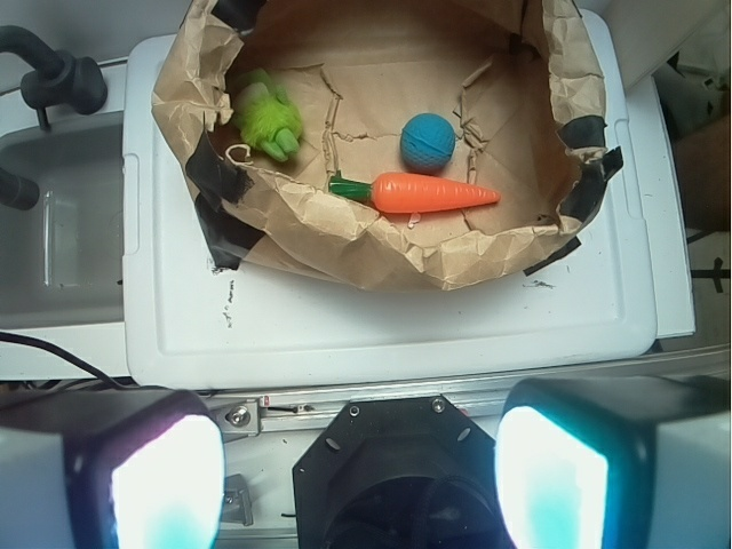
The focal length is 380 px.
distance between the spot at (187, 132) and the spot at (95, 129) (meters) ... 0.169
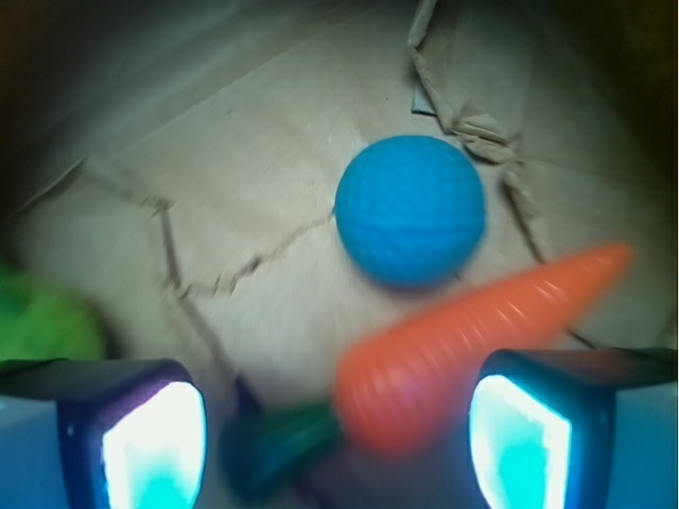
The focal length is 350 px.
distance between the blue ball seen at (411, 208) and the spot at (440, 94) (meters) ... 0.056
